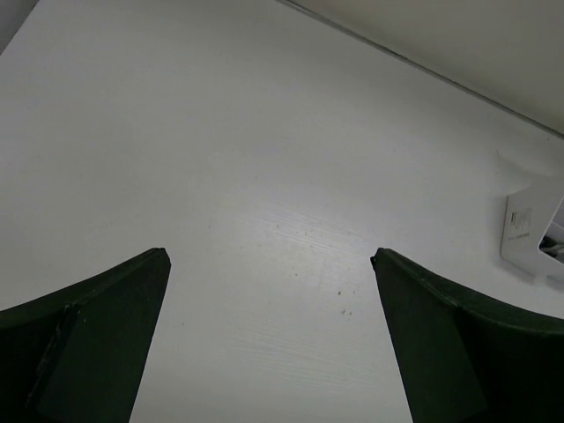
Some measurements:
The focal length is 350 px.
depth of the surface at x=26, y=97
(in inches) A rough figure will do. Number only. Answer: 17
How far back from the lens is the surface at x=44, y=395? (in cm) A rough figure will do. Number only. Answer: 7
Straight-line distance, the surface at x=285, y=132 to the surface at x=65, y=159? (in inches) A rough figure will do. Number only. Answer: 12
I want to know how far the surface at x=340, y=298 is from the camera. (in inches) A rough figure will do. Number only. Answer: 20
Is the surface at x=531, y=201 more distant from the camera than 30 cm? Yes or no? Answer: yes
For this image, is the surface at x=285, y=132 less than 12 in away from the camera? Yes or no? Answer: no
